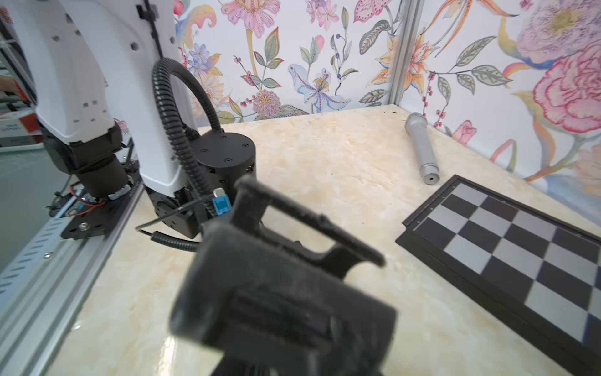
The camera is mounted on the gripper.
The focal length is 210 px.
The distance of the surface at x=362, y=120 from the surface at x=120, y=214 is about 0.598 meters.
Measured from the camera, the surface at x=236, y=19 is 0.548 meters away.
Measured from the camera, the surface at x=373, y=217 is 0.336 meters away.
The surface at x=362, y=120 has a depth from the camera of 0.612 meters.
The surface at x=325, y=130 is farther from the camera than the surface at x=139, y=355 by 0.360 meters.
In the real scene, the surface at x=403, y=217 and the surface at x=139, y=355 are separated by 0.367 meters, point to point.
